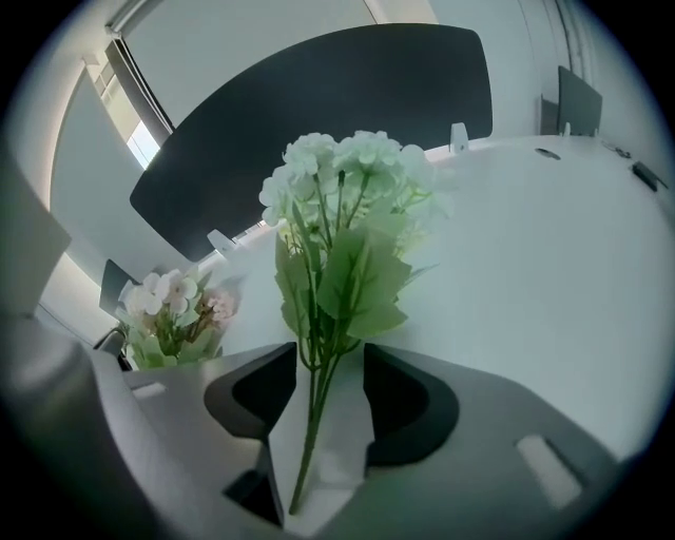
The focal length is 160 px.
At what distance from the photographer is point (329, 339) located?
97 mm

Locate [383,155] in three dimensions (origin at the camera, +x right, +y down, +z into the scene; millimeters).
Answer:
(32, -74, 90)

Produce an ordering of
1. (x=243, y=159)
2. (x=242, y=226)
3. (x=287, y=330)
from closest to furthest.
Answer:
(x=287, y=330) < (x=243, y=159) < (x=242, y=226)

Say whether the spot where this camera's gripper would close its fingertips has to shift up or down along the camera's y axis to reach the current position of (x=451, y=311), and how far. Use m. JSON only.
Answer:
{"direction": "up", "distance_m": 0.022}

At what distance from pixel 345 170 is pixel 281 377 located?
139 mm

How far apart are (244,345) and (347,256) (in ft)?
0.485

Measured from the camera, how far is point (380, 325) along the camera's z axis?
0.081 m

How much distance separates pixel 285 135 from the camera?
0.644ft

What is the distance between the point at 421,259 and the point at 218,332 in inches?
9.81

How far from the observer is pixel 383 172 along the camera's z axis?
95mm

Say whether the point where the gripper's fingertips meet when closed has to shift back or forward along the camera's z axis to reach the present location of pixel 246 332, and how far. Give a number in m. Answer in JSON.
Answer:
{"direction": "forward", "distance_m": 0.049}

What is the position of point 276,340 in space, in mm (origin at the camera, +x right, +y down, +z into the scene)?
(-54, 68, 136)

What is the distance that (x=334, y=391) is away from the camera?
90 millimetres

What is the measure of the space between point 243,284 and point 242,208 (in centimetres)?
15.2

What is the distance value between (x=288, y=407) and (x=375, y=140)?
19.9 centimetres

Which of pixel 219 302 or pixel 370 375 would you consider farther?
pixel 219 302

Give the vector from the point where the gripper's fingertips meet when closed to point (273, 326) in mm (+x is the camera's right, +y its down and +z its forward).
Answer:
(-54, 6, 41)

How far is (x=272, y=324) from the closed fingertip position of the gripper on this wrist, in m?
0.071

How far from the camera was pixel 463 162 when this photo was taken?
0.670 feet

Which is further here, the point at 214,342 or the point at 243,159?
the point at 243,159

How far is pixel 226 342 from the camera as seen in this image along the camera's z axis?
0.515 feet

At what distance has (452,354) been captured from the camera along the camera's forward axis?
0.079 metres

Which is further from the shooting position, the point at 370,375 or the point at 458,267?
the point at 458,267

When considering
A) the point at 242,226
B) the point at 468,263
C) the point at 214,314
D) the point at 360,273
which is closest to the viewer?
the point at 360,273

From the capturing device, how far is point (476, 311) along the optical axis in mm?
87

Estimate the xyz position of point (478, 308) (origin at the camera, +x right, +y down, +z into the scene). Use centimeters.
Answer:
(10.0, 2.9, 8.7)

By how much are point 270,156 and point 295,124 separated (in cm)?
6.3
